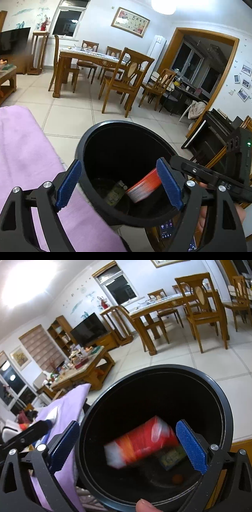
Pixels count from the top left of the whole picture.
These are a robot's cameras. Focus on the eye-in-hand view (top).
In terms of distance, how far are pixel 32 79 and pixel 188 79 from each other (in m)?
5.210

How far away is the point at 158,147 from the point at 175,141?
1845 mm

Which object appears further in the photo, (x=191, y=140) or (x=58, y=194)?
(x=191, y=140)

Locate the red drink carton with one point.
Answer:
(145,186)

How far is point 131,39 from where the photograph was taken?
9.298ft

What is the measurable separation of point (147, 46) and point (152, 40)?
0.249 m

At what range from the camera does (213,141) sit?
58.81 inches

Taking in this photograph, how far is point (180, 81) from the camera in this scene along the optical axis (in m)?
3.026

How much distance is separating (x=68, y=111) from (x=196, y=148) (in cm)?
213.3

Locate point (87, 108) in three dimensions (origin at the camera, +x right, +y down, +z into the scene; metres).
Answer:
(-0.585, -0.277, 1.778)

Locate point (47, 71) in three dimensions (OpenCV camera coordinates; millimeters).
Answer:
(-2068, -1490, 2467)

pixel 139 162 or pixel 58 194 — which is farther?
pixel 139 162

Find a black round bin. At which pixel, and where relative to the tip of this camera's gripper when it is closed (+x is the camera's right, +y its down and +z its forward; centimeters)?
[91,134], offset (-7.2, -2.1, 13.5)

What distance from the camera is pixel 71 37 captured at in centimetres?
233.6

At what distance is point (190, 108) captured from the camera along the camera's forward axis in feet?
8.380

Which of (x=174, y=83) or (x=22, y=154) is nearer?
(x=22, y=154)

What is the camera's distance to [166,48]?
3.058 meters

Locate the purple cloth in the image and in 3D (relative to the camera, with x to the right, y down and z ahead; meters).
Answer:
[21,155], at (-0.189, 0.052, 0.151)

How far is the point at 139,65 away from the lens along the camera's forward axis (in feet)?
4.920

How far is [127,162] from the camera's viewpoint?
0.395 metres
